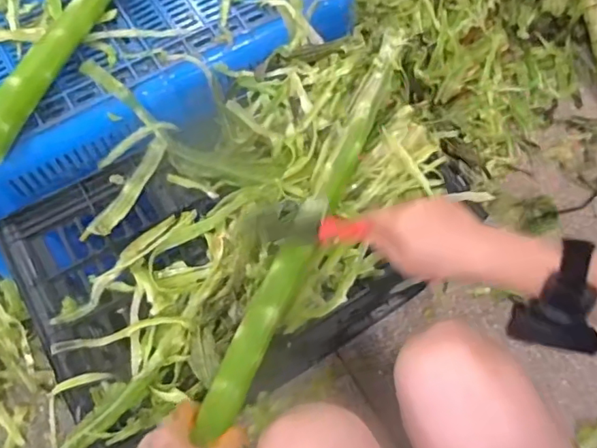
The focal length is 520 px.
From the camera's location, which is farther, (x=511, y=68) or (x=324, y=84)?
(x=511, y=68)

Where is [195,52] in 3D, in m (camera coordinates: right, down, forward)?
(-0.123, -0.205, 0.622)

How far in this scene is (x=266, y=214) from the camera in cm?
57.2

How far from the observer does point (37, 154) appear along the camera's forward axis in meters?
0.587

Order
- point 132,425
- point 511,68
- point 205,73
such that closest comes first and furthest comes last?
point 132,425 → point 205,73 → point 511,68

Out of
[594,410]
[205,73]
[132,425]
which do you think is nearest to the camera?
[132,425]

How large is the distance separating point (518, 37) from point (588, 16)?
0.423 ft

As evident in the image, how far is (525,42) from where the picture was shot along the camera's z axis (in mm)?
1067

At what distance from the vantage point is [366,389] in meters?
0.815

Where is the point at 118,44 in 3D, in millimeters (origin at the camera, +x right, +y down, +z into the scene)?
(-217, -217, 628)

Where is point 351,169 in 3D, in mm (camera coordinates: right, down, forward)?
(60, -61, 578)

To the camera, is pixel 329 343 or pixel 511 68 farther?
pixel 511 68

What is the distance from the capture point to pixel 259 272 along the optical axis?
0.549 metres

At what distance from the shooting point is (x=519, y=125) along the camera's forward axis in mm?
995

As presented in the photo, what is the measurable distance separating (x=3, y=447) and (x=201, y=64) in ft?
2.090

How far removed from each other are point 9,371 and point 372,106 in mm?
690

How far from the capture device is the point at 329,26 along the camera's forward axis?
0.679 metres

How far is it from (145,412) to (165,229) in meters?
0.190

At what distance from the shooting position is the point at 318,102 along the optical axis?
628mm

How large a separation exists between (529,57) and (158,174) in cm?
81.9

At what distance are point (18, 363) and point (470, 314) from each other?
73.9 centimetres

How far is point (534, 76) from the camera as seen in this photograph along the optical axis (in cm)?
103.2
